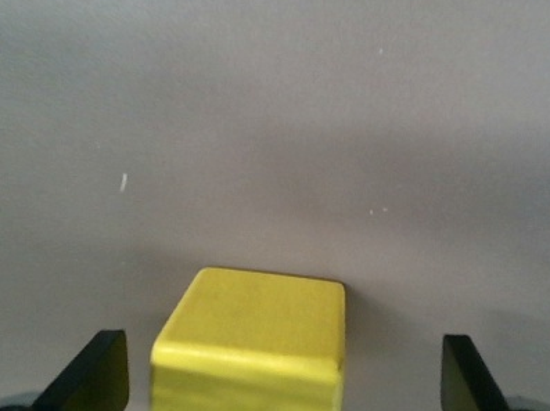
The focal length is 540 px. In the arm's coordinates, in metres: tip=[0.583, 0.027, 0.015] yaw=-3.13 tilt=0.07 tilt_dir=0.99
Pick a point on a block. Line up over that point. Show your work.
Block: at (250, 374)
Going straight down, the gripper lands at: (289, 347)
Offset right in the image ≈ -0.007 m
Offset up in the image ≈ 0.009 m, ignoring height (the point only appears below the landing spot because of the viewpoint)
Image right, in the arm's axes = (cos(yaw), sin(yaw)) = (cos(-3.13), sin(-3.13)) = (-1.000, -0.012)
Image up, in the arm's axes = (-sin(yaw), cos(yaw)) = (0.012, -1.000)
Move = offset right · image right + offset up · image up = -0.007 · (-1.000, -0.012) + 0.009 · (0.012, -1.000) = (0.007, -0.009) m
New position = tip + move = (0.583, 0.027) + (0.007, -0.009) = (0.590, 0.018) m
Length of the move = √(0.007² + (-0.009)²) = 0.011 m
Lined up before the move (within 0.02 m)? 0.011 < 0.02, so yes
